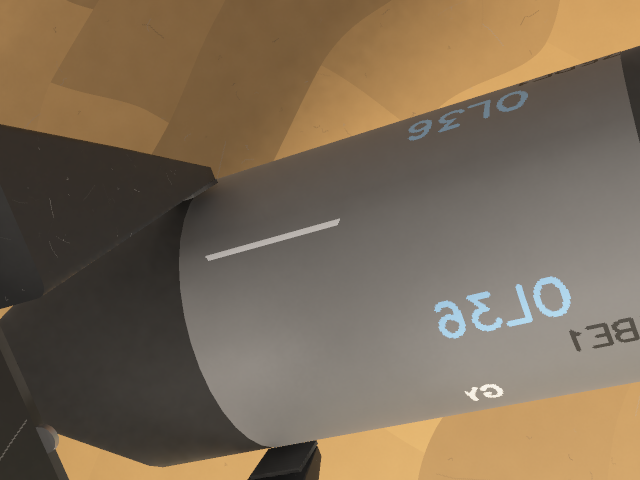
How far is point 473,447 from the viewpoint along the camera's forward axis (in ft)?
1.095

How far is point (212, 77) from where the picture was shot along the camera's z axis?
0.345 meters

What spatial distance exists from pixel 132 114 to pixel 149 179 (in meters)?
0.152

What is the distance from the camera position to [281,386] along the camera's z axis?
0.715 feet

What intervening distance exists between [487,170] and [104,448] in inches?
5.24

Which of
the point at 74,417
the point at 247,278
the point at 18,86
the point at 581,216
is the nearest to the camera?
the point at 581,216

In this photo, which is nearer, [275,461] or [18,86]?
[275,461]

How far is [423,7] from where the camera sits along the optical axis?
0.348 meters

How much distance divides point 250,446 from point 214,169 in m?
0.131

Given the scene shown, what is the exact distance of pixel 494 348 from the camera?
0.199 meters

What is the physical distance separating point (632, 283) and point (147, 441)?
12.9 centimetres

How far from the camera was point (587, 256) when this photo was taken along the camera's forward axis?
185 mm

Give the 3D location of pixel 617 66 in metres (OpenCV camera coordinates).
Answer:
(0.064, -0.038, 0.198)

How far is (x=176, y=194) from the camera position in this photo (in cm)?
21.1

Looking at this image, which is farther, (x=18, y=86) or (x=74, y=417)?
(x=18, y=86)

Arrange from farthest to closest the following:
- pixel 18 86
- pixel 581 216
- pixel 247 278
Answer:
pixel 18 86, pixel 247 278, pixel 581 216

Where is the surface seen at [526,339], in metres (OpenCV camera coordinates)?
(0.044, 0.021, 0.196)

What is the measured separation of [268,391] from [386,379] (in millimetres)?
30

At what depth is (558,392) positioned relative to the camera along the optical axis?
0.695 feet

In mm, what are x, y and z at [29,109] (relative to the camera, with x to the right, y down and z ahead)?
(-109, -49, 345)

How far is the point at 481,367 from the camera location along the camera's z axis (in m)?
0.203

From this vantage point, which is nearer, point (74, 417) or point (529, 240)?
point (529, 240)

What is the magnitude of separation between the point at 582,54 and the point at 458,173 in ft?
0.562
